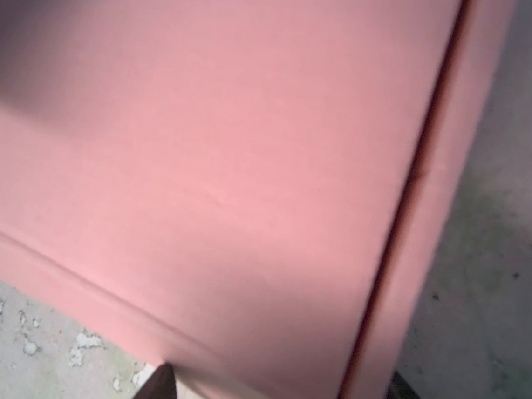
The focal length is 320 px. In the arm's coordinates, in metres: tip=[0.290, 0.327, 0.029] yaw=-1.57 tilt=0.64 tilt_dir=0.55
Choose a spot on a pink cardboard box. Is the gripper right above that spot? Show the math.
Pink cardboard box: pixel (219, 80)
Spot straight below the gripper: (282, 357)
Offset right in the picture: about 0.002 m
Offset up in the picture: about 0.073 m
Picture right, in the arm's axes = (cos(yaw), sin(yaw)) = (cos(-1.57), sin(-1.57)) = (0.001, -1.000)
Picture up, in the arm's axes = (-sin(yaw), cos(yaw)) = (1.000, 0.001)
Move = offset right * picture right + offset up * picture up = 0.002 * (0.001, -1.000) + 0.073 * (1.000, 0.001) = (0.073, -0.002) m
Goal = tip + move = (0.290, 0.327) + (0.073, -0.002) = (0.363, 0.325) m
Distance to move = sqrt(0.073^2 + (-0.002)^2) = 0.073 m
Lined up (within 0.02 m)? 0.073 >= 0.02, so no
